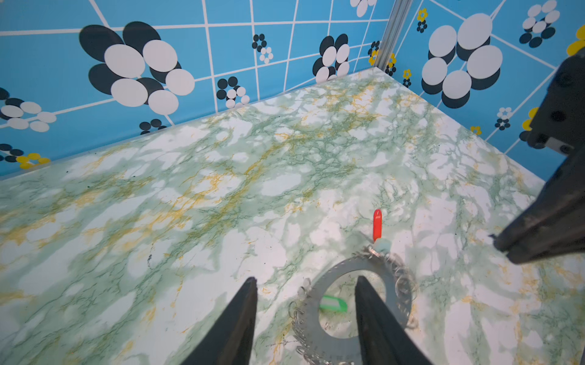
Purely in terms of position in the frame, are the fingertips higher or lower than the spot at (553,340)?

Higher.

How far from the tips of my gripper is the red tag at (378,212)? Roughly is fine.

Approximately 0.31 m.

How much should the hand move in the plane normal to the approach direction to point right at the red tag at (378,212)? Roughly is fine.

Right: 0.14 m / down: 0.14 m.

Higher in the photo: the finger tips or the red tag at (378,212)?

The red tag at (378,212).

